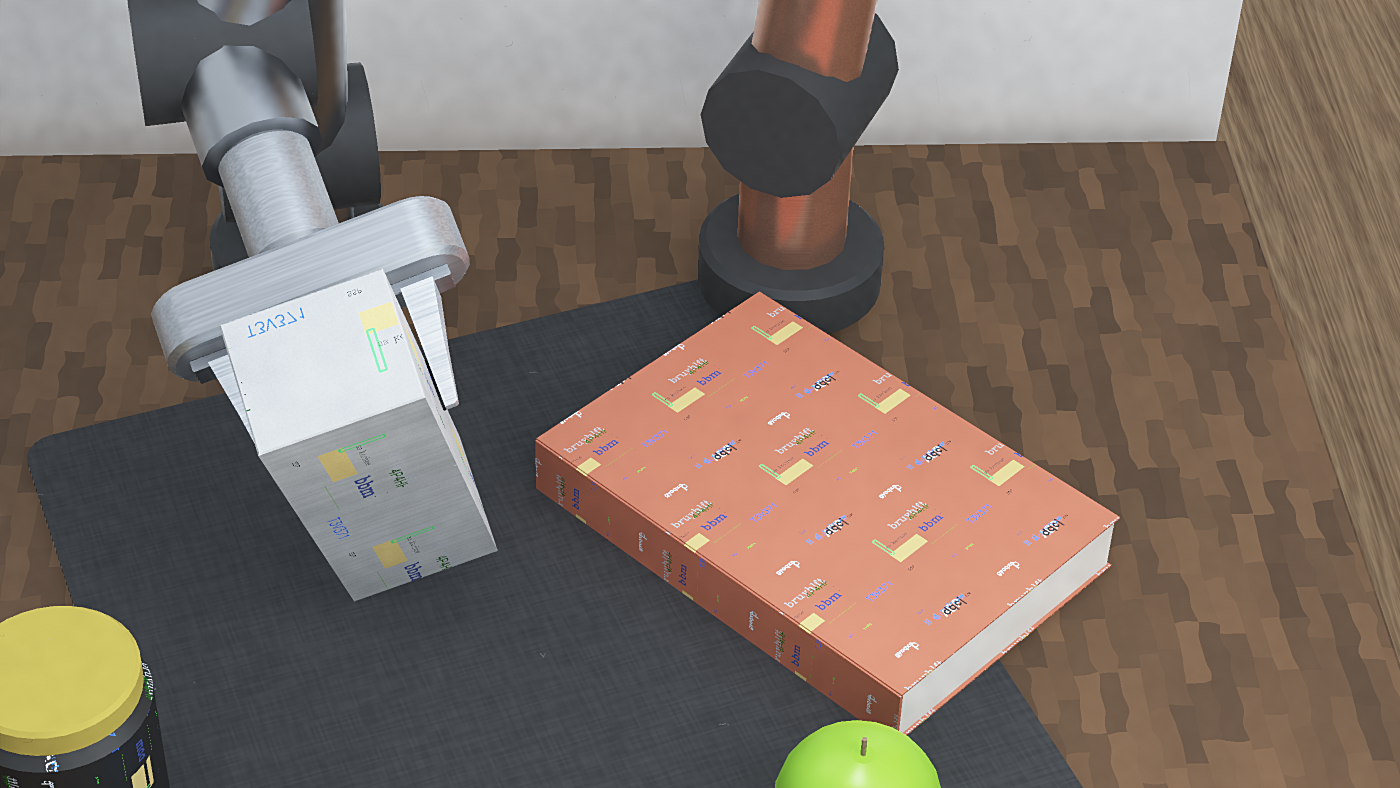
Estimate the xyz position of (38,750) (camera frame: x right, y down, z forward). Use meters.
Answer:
(-0.280, 0.151, 1.143)

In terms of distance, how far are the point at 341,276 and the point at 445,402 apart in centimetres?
7.6

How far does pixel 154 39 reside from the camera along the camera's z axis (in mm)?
1283

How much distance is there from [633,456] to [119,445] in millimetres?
277

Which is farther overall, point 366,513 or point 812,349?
point 812,349

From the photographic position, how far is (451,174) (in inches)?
63.32

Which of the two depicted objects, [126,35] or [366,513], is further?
[126,35]

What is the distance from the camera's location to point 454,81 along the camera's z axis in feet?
5.436

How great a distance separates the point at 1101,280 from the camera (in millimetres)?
1550

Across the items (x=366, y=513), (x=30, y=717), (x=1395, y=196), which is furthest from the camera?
(x=1395, y=196)

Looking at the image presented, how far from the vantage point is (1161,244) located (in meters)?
1.576

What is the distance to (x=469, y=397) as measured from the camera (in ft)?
4.783

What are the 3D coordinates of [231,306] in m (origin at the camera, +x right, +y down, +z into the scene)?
(-0.216, -0.040, 1.244)

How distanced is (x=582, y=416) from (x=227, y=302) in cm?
22.5

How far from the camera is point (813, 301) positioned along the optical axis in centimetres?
147.9

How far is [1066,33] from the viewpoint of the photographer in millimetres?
1658

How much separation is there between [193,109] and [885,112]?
1.769 ft
